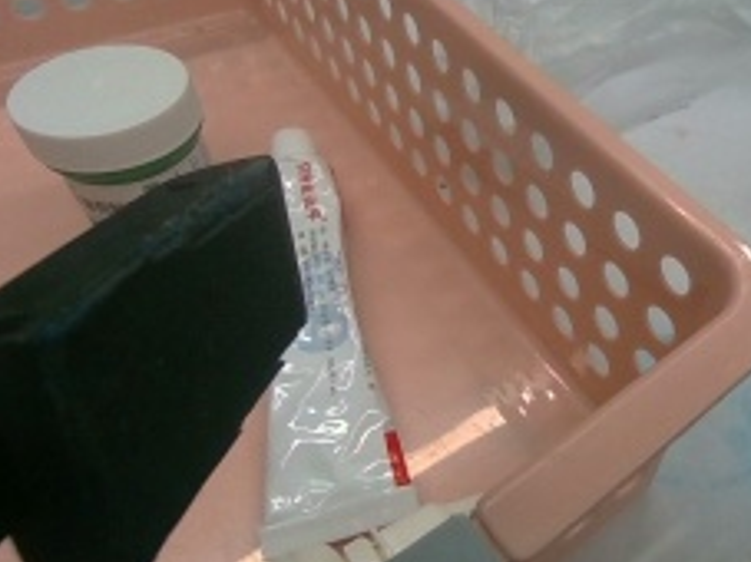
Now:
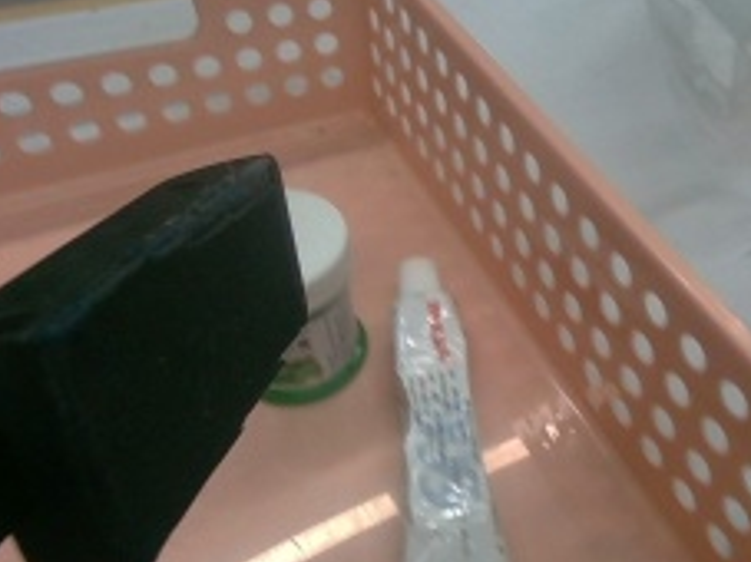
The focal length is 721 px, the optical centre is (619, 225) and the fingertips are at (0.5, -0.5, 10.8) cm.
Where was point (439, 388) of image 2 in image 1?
[307, 242]
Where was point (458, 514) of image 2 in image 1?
[326, 355]
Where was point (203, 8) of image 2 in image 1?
out of view
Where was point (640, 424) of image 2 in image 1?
[517, 257]
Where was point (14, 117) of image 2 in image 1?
out of view
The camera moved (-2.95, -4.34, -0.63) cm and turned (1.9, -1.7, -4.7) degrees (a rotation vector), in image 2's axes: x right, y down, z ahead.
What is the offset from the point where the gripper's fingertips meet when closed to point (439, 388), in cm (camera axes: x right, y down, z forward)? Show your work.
In image 1: (307, 242)
Lens distortion: small
Corrected for the turn = (307, 242) rotated by (-1.9, 1.7, 4.7) degrees = (331, 241)
Shift in y = 241 − 388 = -147 px
Pixels from centre = 241 − 225 = 16 px
Depth = (focal length × move down − pixels from centre × move ahead) ÷ shift = (721 × (-4.34) − 16 × (-0.63)) ÷ (-147) = (-3129.14 − (-10.08)) ÷ (-147) = -3119.06 ÷ (-147) = 21.2 cm
Right of the camera = (x − centre x) × depth ÷ focal length = (439 − 619) × 21.2 ÷ 721 = -5.3 cm
Down from the camera = (y − centre y) × depth ÷ focal length = (388 − 225) × 21.2 ÷ 721 = 4.8 cm
From the fingertips = (right, down, depth) − fingertips = (-5.3, 4.8, 21.2) − (0.5, -0.5, 10.8) = (-5.8, 5.3, 10.4) cm
If I closed now, would that point be between the fingertips? no
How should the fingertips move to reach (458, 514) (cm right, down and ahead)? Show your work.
In image 1: (326, 355)
Lens distortion: small
Corrected for the turn = (326, 355) rotated by (-1.9, 1.7, 4.7) degrees = (338, 355)
Shift in y = 355 − 514 = -159 px
Pixels from centre = 355 − 225 = 130 px
Depth = (focal length × move down − pixels from centre × move ahead) ÷ shift = (721 × (-4.34) − 130 × (-0.63)) ÷ (-159) = (-3129.14 − (-81.9)) ÷ (-159) = -3047.24 ÷ (-159) = 19.2 cm
Right of the camera = (x − centre x) × depth ÷ focal length = (458 − 619) × 19.2 ÷ 721 = -4.3 cm
Down from the camera = (y − centre y) × depth ÷ focal length = (514 − 225) × 19.2 ÷ 721 = 7.7 cm
From the fingertips = (right, down, depth) − fingertips = (-4.3, 7.7, 19.2) − (0.5, -0.5, 10.8) = (-4.8, 8.2, 8.4) cm
If I closed now, would that point be between the fingertips? no
